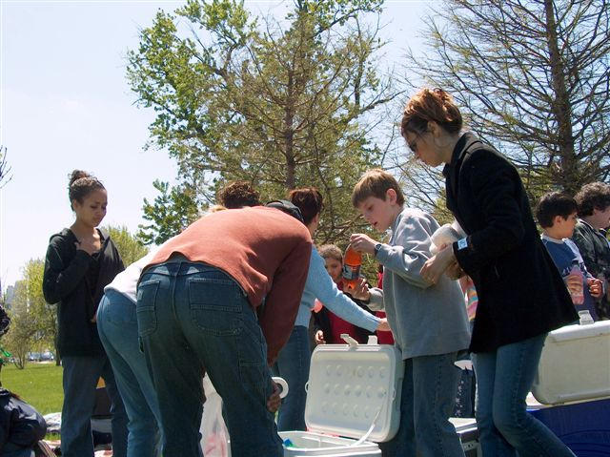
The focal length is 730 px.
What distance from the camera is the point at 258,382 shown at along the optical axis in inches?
96.9

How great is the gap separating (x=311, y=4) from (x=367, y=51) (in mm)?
3514

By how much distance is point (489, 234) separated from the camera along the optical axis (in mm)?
2812

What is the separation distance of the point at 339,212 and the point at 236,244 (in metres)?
11.6

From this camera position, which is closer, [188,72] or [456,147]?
[456,147]

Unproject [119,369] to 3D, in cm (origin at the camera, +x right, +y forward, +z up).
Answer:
(-96, 379, -73)

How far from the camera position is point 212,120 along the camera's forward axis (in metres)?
15.8

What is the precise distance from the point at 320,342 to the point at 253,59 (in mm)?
9107

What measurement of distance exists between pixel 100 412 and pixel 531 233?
17.2ft

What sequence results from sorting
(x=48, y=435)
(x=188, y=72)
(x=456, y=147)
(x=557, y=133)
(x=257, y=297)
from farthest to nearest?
(x=188, y=72) > (x=557, y=133) > (x=48, y=435) > (x=456, y=147) > (x=257, y=297)

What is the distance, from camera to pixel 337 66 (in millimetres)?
13859

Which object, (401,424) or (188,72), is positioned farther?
(188,72)

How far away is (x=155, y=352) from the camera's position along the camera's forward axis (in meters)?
2.53

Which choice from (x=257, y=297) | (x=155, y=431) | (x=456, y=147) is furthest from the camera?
(x=155, y=431)

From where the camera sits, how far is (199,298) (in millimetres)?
2402

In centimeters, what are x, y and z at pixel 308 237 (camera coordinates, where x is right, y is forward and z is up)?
(1, 279, -3)

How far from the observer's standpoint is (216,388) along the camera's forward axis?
2.49 metres

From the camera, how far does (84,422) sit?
4.66m

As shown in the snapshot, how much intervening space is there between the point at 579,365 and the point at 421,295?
2.79 feet

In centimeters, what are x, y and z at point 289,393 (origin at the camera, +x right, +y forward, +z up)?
(-10, 445, -101)

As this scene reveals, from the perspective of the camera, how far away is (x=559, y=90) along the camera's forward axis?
38.5ft

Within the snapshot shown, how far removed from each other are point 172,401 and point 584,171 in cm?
1019

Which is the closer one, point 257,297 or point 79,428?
point 257,297
